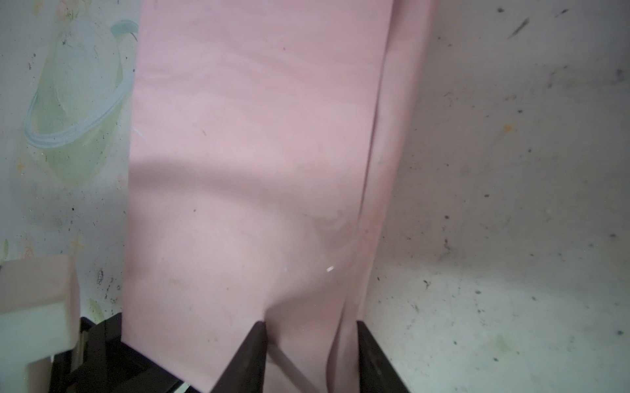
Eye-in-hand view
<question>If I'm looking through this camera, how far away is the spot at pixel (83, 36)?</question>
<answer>27.2 centimeters.</answer>
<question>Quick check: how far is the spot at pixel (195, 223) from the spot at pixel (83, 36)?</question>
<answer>34.9 centimeters.</answer>
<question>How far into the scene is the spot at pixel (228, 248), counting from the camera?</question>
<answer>9.6 centimeters.</answer>
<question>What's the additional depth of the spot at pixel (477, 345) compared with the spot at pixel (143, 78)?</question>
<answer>2.1 centimeters.</answer>
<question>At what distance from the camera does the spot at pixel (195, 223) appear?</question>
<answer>10.2 centimeters.</answer>
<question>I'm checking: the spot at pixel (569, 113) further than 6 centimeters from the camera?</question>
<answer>Yes.</answer>
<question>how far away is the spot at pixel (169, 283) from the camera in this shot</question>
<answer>11.2 centimeters.</answer>
